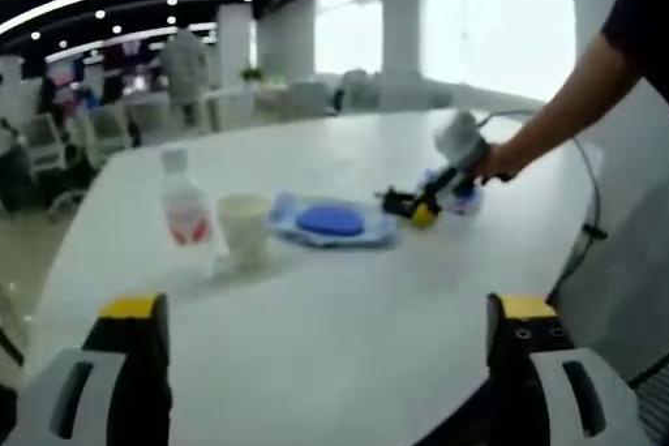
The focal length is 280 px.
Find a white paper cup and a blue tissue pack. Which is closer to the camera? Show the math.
White paper cup: pixel (241, 211), depth ≈ 33.6 cm
Blue tissue pack: pixel (320, 222), depth ≈ 43.9 cm
Compare the depths: 33.6 < 43.9
Answer: white paper cup
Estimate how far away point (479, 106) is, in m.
2.36
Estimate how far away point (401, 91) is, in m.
1.82
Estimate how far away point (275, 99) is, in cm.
349.5
